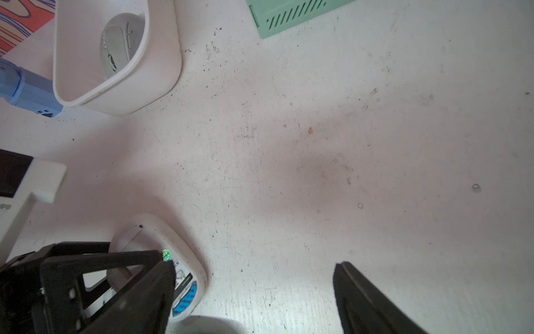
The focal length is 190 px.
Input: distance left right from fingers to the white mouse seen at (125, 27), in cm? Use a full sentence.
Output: Measured left/right from the fingertips, the white mouse seen at (125, 27) sits 18.6 centimetres left.
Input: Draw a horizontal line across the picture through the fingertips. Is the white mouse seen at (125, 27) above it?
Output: Yes.
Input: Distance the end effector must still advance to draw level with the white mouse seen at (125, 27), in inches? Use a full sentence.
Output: Ignoring sideways offset, the white mouse seen at (125, 27) is ahead of the fingertips along the tool axis by 9.7 inches.
